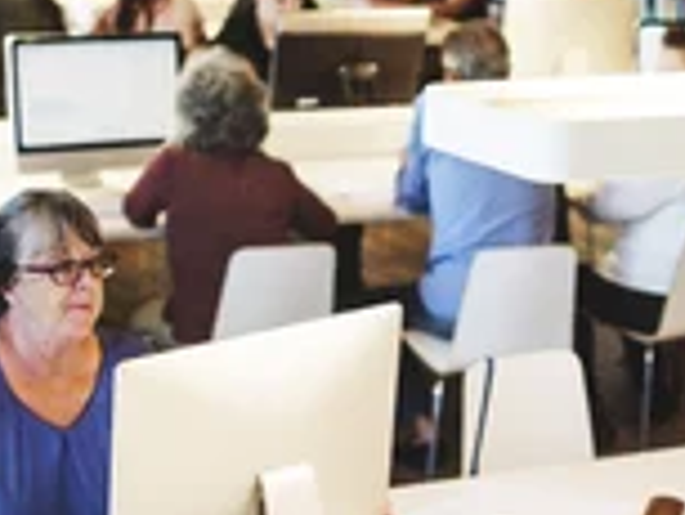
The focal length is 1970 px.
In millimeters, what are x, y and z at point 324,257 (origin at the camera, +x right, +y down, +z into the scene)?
(-36, 0, 3928)

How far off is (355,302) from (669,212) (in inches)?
34.0

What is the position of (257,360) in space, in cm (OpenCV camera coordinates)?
(-9, 11, 211)

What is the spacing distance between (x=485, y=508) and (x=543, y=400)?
1.08 feet

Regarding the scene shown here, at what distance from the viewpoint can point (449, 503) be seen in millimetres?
2815

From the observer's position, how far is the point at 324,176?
5.23 m

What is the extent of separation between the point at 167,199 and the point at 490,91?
2405 mm

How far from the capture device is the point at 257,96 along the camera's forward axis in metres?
4.13

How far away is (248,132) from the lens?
415 cm

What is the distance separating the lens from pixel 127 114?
494 cm

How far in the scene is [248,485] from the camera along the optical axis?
84.3 inches

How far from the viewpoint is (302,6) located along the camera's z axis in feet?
21.2

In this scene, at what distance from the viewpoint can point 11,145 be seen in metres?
5.03

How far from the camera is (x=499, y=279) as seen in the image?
4.02 metres

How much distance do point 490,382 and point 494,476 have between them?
18cm

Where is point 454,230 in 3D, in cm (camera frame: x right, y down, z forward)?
(25, -6, 446)
